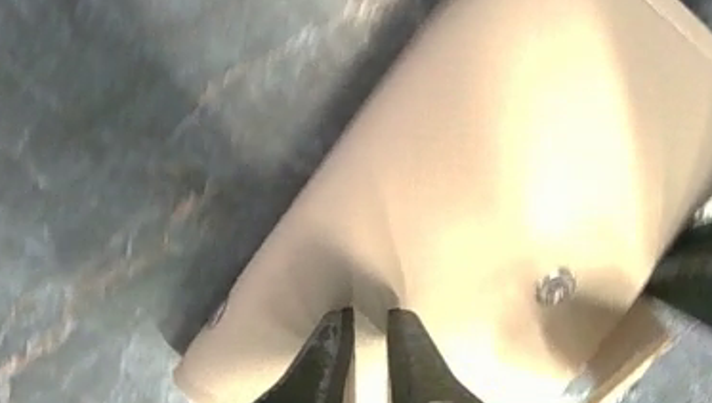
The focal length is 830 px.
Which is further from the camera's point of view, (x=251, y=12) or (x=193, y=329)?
(x=193, y=329)

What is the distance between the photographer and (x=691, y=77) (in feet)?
0.46

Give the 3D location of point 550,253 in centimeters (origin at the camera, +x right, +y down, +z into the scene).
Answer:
(3.6, 1.0, 15.2)

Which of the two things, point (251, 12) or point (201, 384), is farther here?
point (201, 384)

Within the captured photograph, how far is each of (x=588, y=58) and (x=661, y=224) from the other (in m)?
0.04

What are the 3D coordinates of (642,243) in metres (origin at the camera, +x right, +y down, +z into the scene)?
(0.055, 0.008, 0.158)

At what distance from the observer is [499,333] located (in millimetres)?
158

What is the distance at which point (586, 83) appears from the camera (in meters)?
0.14

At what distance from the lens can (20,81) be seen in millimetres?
124

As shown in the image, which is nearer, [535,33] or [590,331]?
[535,33]

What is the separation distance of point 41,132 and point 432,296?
0.234ft

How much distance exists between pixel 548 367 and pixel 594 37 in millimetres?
70

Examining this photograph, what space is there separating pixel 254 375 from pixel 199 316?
1.5 centimetres

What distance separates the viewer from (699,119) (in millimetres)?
146

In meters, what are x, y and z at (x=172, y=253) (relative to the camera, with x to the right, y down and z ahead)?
(-0.032, 0.009, 0.146)

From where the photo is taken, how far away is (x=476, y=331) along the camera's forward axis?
156 mm

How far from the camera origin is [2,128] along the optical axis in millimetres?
126

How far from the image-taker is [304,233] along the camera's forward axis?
14.4cm

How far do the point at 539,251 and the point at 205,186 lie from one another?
2.40 inches

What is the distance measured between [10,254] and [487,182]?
8.0cm

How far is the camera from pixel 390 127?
138mm
